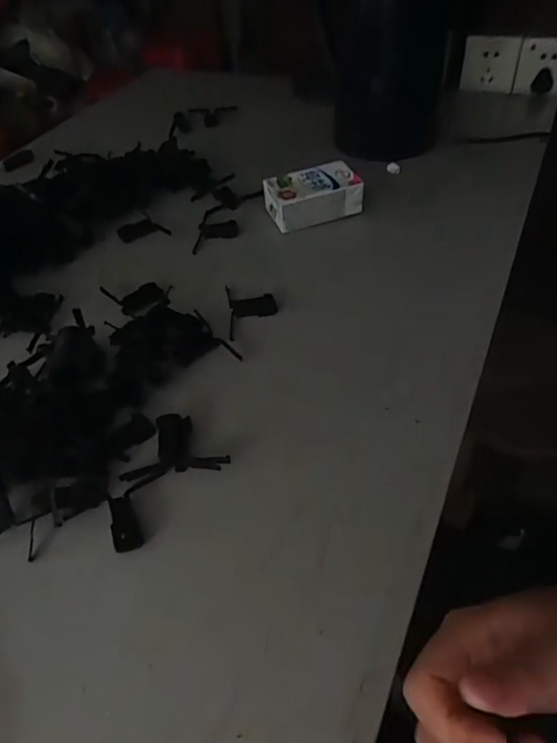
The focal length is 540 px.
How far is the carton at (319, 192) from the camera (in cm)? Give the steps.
Endpoints: (265, 208), (363, 183)
Real size: about 12.3 cm
Size in pixels = sqrt((363 - 265)^2 + (208 - 183)^2) = 101 px
Distance = focal length * real size / size in pixels = 540 * 12.3 / 101 = 65.8 cm
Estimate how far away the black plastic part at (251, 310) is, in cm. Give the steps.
Endpoints: (229, 288), (229, 340)
Real size: about 5.4 cm
Size in pixels = 340 - 288 = 52 px
Distance = focal length * real size / size in pixels = 540 * 5.4 / 52 = 56.1 cm
